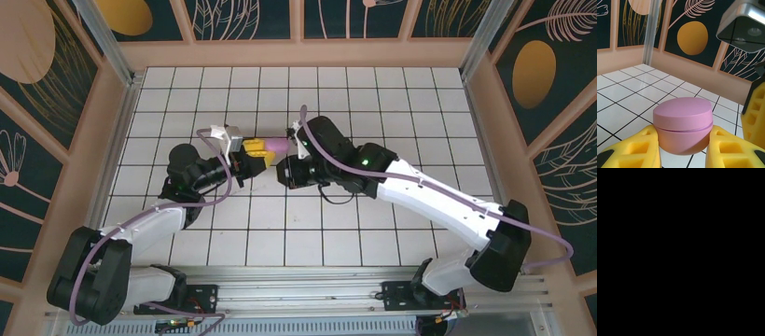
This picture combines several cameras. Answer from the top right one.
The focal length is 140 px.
Tell me whether the rounded pink plastic charging case at column 683, row 122 is closer to the camera than the slanted aluminium post at column 650, row 31. -> Yes
How do the spot at column 715, row 90 and the white tiled tabletop at column 610, row 116 compare, which is closer to the camera? Tell me briefly. -> Closer: the white tiled tabletop at column 610, row 116
What is the depth value of the spot at column 716, row 123? Answer in millimetres. Tell me briefly. -> Maybe 502 mm.
